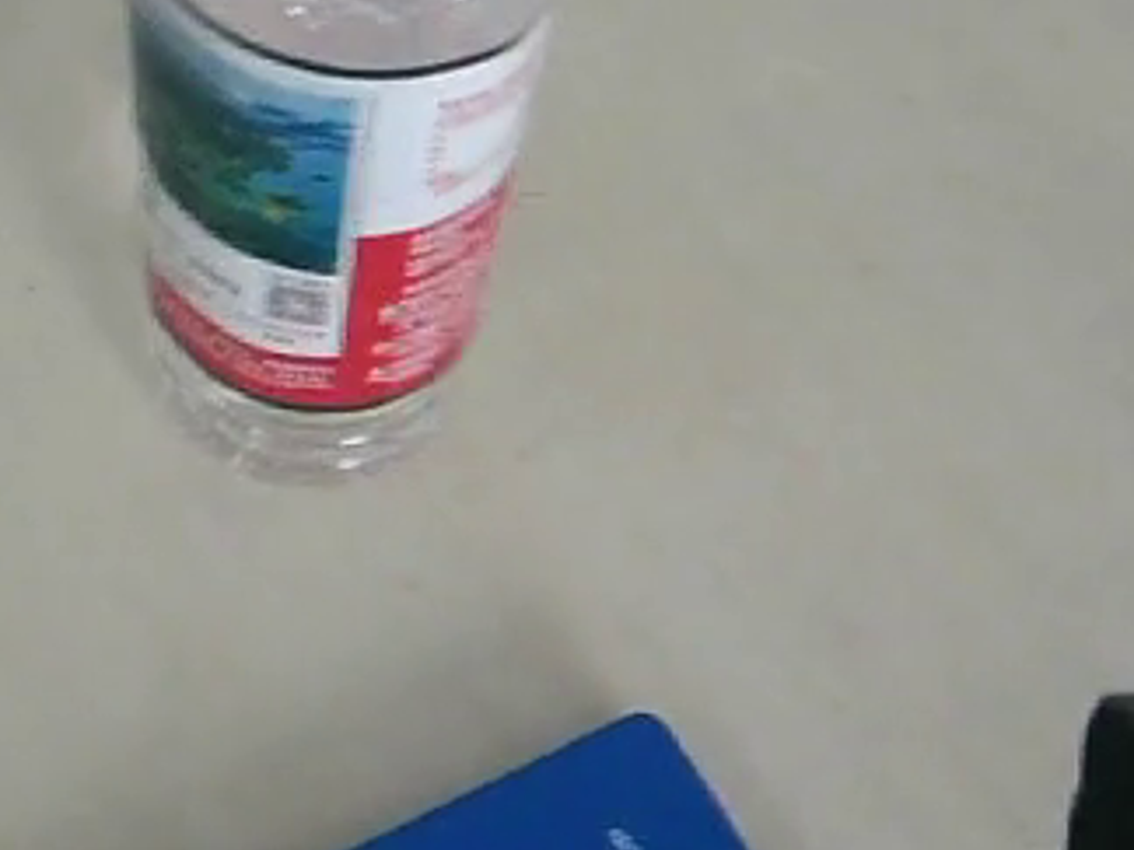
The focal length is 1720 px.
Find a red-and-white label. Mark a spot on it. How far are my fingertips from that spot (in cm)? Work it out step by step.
Where the fingertips would meet: pixel (421, 832), depth ≈ 12.0 cm
Red-and-white label: pixel (320, 201), depth ≈ 24.4 cm
Ahead = object depth − fingertip depth = 24.4 − 12.0 = 12.4 cm
Right of the fingertips ≈ -1.5 cm
Down from the fingertips ≈ -5.6 cm
Straight-line distance = √(ahead² + right² + down²) = √(12.4² + (-1.5)² + (-5.6)²) = 13.7 cm
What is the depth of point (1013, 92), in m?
0.435
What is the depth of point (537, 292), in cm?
37.5
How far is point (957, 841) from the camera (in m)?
0.319
